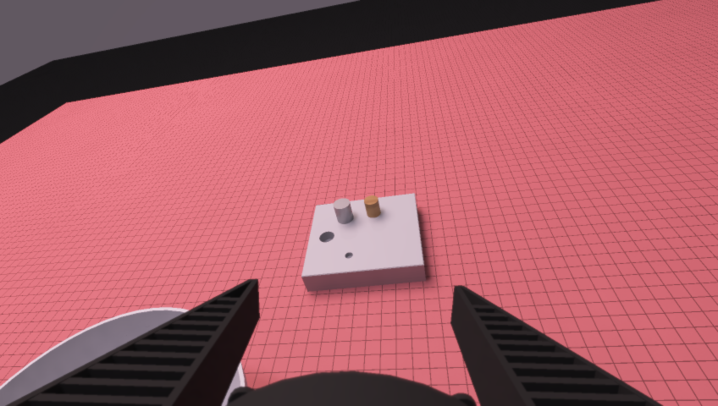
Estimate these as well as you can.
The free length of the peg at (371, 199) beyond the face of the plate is 13 mm.
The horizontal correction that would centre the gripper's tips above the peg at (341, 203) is 137 mm.
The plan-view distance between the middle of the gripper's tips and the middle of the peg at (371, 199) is 136 mm.
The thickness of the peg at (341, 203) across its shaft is 13 mm.
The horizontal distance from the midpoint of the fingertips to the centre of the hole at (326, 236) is 123 mm.
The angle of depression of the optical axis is 37 deg.
